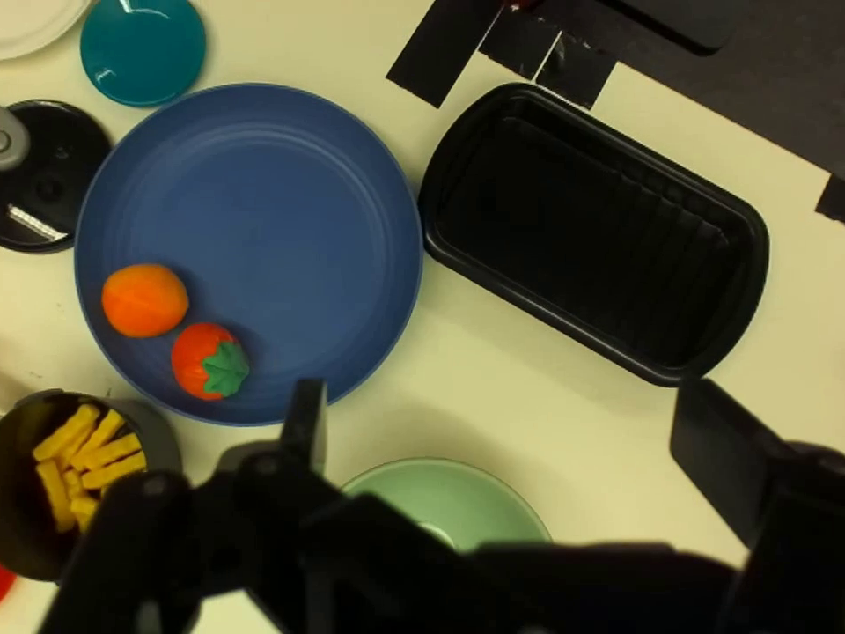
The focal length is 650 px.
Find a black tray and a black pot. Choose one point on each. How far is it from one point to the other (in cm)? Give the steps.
Black tray: pixel (594, 233), depth ≈ 49.9 cm
Black pot: pixel (162, 439), depth ≈ 46.1 cm
Difference across the image ≈ 35.6 cm
Depth difference = 49.9 - 46.1 = 3.8 cm
Straight-line distance = sqrt(difference across the image^2 + depth difference^2) = sqrt(35.6^2 + 3.8^2) = 35.8 cm
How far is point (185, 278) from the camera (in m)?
0.493
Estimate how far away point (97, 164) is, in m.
0.494
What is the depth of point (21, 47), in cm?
50.2
